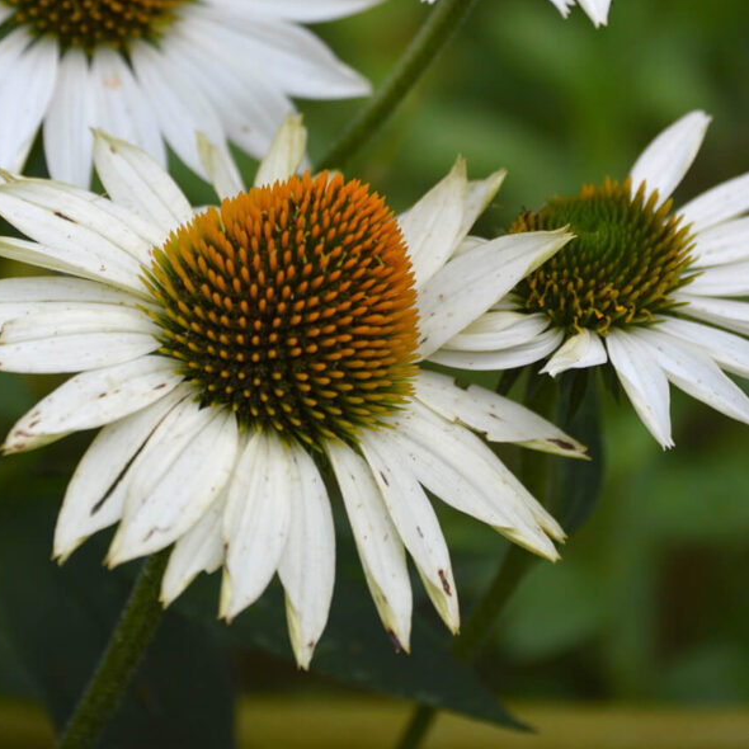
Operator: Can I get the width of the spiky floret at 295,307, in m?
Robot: About 0.035m.
